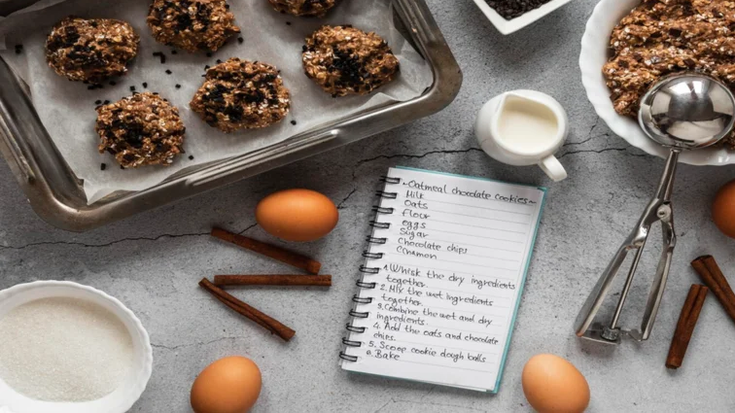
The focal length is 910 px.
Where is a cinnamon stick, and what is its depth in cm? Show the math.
Position in the image: (274, 280)
Edges: (213, 280), (332, 280)
Size in pixels = 332 - 213 = 119 px
Actual size ≈ 8.3 cm
Distance = focal length * actual size / size in pixels = 910 * 8.3 / 119 = 63.5 cm
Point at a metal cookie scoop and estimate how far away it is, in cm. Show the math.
Position in the image: (676, 131)
Edges: (606, 341), (703, 75)
Size in pixels = sqrt((703 - 606)^2 + (341 - 75)^2) = 283 px
Actual size ≈ 18.3 cm
Distance = focal length * actual size / size in pixels = 910 * 18.3 / 283 = 58.8 cm
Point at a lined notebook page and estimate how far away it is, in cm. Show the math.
Position in the image: (442, 279)
Edges: (405, 378), (479, 180)
Size in pixels = sqrt((479 - 405)^2 + (378 - 180)^2) = 211 px
Actual size ≈ 15.0 cm
Distance = focal length * actual size / size in pixels = 910 * 15.0 / 211 = 64.7 cm
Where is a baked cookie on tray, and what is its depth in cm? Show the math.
Position in the image: (241, 96)
Edges: (190, 102), (288, 93)
Size in pixels = sqrt((288 - 190)^2 + (102 - 93)^2) = 98 px
Actual size ≈ 6.6 cm
Distance = focal length * actual size / size in pixels = 910 * 6.6 / 98 = 61.3 cm
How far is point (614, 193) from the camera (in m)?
0.65
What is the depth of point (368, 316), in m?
0.64
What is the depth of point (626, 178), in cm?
65.4
